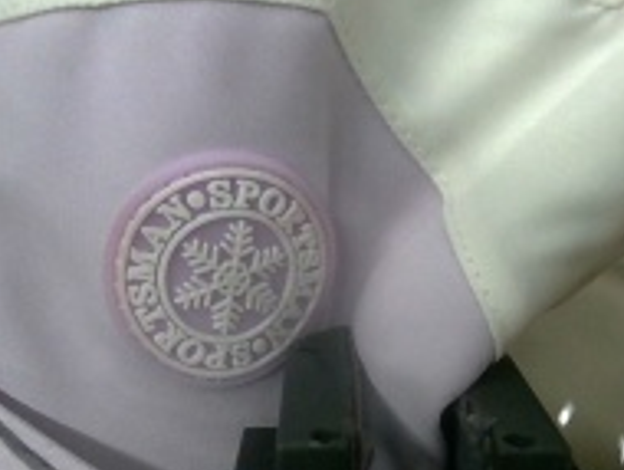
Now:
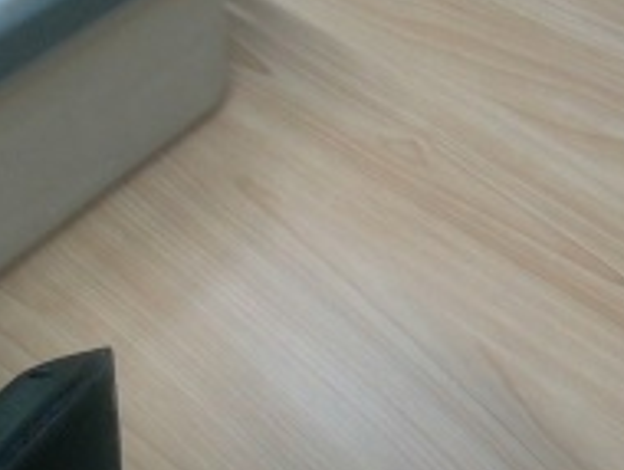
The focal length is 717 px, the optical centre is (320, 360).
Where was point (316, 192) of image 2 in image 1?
out of view
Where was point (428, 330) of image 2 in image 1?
out of view
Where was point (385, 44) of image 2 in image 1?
out of view
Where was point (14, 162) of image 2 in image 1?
out of view
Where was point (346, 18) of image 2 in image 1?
out of view
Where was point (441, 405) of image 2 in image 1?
out of view
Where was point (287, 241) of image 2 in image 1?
out of view
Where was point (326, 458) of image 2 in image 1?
out of view
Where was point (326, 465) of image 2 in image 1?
out of view
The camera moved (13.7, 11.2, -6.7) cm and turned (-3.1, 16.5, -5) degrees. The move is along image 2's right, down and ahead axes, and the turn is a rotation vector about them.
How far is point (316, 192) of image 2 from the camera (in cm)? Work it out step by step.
Match in image 1: out of view, so can't triangulate
Estimated depth ≈ 28.0 cm
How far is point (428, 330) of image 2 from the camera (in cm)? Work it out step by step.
Match in image 1: out of view, so can't triangulate
Estimated depth ≈ 25.0 cm
